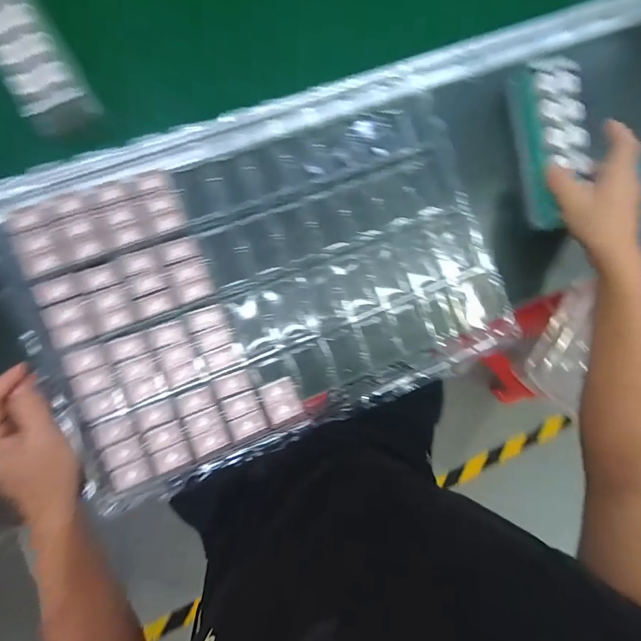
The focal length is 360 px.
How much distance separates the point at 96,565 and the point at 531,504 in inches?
39.87

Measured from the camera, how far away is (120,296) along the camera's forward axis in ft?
1.283

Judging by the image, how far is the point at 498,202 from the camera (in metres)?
0.473

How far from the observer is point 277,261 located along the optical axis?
0.419 metres

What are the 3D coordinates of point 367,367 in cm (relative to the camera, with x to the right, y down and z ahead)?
(5.7, 5.6, 42.8)

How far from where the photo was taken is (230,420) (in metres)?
0.395

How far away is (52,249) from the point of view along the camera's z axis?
1.289ft

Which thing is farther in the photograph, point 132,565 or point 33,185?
point 132,565

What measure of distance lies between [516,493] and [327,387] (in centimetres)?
92.0

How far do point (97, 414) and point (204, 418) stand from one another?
0.105m

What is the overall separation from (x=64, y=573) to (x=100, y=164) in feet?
1.297

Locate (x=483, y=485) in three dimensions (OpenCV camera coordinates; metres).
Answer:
(0.511, 0.516, 1.101)

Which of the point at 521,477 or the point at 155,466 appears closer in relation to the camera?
the point at 155,466

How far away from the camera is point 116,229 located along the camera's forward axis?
15.66 inches

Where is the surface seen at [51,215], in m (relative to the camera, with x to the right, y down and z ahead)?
(-0.277, -0.108, 0.393)

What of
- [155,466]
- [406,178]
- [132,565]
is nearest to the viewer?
[155,466]

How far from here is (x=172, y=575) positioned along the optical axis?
2.574 ft

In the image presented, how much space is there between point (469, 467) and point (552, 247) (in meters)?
0.950

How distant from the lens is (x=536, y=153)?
0.440m

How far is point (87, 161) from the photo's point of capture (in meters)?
0.394

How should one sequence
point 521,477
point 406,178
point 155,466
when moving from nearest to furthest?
point 155,466
point 406,178
point 521,477

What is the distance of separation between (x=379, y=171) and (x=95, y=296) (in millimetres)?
341
